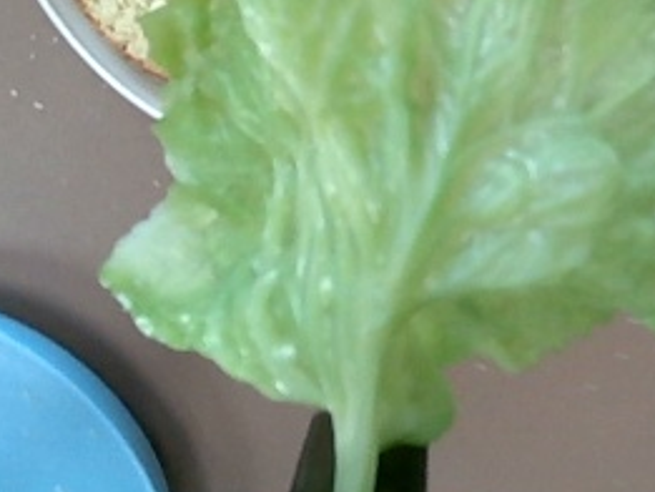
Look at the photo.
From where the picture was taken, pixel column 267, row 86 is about 6 inches away.
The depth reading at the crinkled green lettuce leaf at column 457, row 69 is 6 inches.
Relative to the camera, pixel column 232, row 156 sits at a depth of 6 inches.
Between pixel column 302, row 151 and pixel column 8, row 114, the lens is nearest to pixel column 302, row 151.
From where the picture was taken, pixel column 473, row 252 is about 6 inches away.
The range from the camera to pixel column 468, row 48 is 6 inches.
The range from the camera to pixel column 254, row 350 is 6 inches.
